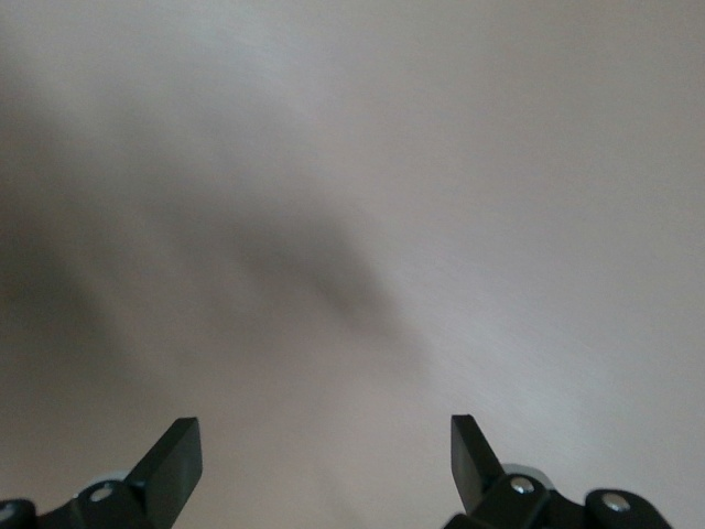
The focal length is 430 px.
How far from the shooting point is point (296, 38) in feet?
0.903

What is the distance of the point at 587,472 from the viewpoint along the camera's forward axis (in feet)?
0.858

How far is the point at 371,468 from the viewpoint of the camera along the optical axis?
0.880 feet

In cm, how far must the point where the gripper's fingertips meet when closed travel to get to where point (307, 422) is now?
11.6

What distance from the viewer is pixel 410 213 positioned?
0.270 metres

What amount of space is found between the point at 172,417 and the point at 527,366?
229mm

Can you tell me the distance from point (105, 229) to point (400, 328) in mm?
203

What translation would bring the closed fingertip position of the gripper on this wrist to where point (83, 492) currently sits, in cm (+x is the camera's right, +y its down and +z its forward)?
(-5.6, -0.5, -6.1)

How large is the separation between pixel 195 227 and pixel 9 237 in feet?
0.416

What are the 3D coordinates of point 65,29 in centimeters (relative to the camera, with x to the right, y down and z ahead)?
(-19.4, -15.9, 28.3)

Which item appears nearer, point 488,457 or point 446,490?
point 488,457

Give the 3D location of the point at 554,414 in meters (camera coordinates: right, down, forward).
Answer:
(0.124, 0.092, 0.263)

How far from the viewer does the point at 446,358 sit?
26.7cm

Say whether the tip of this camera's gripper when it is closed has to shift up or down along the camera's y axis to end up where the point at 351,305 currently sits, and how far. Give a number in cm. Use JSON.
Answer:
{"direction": "up", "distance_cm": 3.5}

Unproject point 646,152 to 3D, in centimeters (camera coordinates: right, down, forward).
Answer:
(18.1, -7.1, 26.3)

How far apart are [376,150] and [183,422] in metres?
0.195

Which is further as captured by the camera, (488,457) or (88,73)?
(88,73)

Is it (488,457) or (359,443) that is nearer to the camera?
(488,457)

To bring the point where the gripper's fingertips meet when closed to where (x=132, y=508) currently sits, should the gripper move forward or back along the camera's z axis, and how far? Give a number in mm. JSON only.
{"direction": "back", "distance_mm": 68}

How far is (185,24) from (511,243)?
256 millimetres

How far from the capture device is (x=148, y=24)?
0.280 metres

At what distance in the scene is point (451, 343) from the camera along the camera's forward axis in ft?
0.876

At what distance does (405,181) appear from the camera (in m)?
0.270

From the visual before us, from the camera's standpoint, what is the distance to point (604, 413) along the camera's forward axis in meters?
0.262

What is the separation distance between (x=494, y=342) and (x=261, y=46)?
24.1 centimetres
